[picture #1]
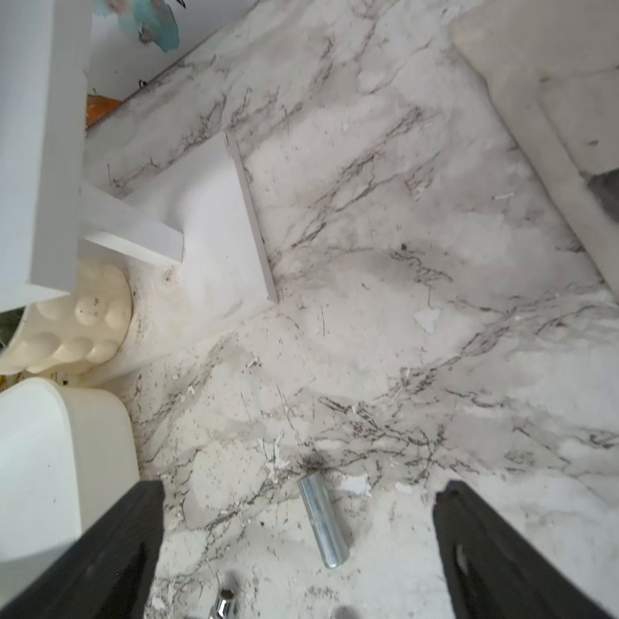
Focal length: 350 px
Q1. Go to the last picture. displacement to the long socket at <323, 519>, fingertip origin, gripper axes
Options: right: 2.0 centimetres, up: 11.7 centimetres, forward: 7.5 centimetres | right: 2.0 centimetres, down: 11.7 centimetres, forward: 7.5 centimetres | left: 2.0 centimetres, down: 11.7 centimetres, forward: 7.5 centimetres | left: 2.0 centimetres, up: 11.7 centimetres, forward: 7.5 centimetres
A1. right: 2.0 centimetres, down: 11.7 centimetres, forward: 7.5 centimetres

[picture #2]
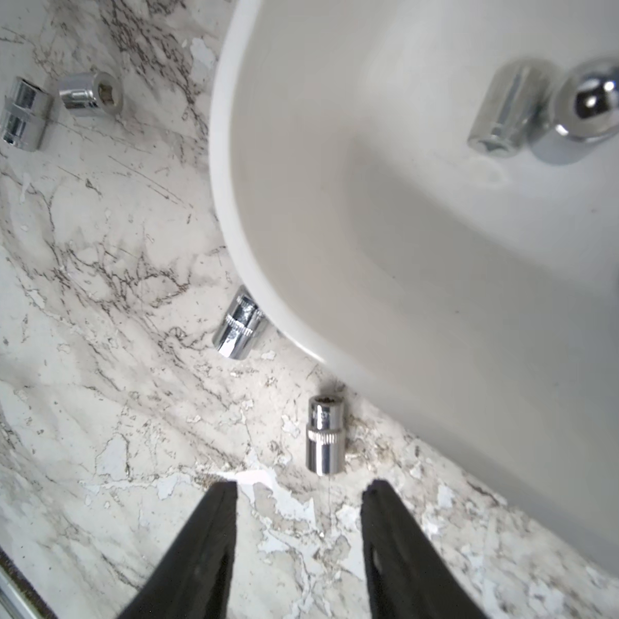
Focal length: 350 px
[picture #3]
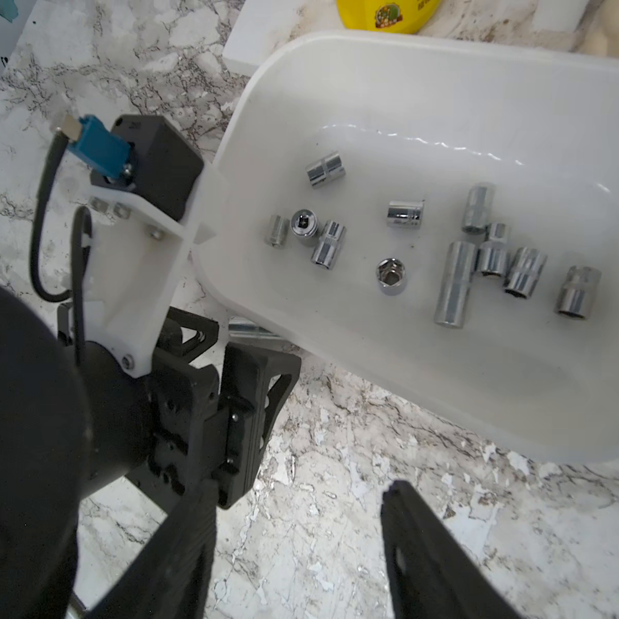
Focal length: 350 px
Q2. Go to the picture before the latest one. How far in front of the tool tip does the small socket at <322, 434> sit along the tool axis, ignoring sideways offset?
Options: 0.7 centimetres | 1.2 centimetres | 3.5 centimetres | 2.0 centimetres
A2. 3.5 centimetres

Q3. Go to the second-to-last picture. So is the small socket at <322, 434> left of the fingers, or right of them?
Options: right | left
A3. right

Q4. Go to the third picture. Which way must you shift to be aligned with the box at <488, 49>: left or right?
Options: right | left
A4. right

